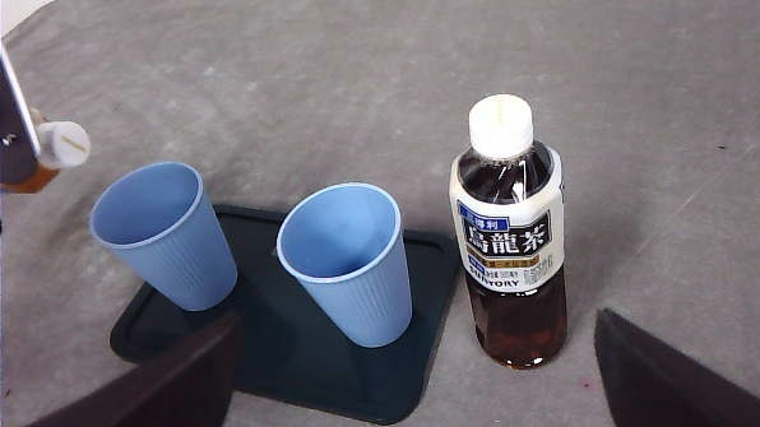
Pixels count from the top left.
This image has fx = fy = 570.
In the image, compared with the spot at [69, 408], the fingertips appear higher.
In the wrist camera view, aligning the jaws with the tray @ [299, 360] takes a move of 89 millimeters left and 200 millimeters down.
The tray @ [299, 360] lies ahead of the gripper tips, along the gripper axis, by 251 millimeters.
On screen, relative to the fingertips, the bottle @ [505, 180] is higher.
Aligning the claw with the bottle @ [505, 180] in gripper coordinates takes 42 millimeters right and 25 millimeters down.
